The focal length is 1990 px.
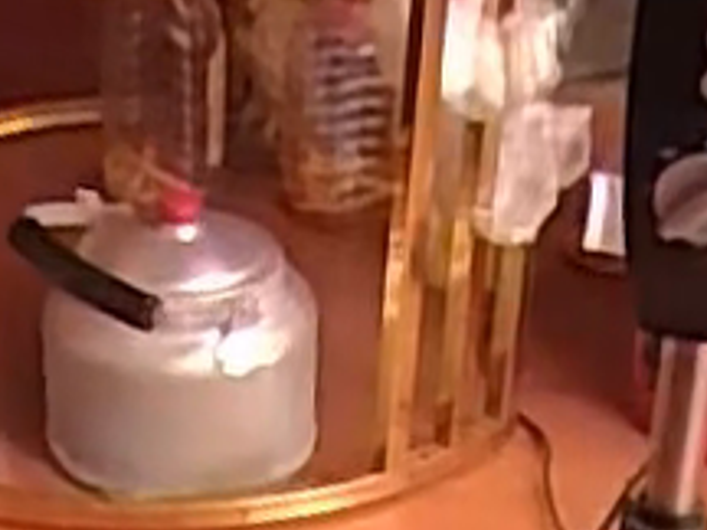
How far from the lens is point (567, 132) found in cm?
140.7

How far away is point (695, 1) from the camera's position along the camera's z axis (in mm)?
787

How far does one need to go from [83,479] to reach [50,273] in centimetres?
15.7

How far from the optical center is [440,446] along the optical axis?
1.516 metres

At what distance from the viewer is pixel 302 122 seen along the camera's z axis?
188.3 centimetres

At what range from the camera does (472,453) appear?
1.519 meters

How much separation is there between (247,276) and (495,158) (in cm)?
19.3

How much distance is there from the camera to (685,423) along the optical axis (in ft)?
2.918

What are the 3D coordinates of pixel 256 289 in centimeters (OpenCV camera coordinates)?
(-6.8, 1.7, 140.7)

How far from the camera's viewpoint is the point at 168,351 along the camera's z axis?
1388mm

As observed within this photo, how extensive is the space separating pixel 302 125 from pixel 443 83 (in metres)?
0.563

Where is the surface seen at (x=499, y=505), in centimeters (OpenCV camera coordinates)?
(10.8, 17.9, 148.7)

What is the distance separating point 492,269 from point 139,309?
1.108ft

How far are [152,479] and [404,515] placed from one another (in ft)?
0.624

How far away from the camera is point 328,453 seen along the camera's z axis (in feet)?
5.176

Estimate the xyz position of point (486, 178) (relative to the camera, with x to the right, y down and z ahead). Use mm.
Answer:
(94, -62, 1448)

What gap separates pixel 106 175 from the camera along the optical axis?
1.818 m
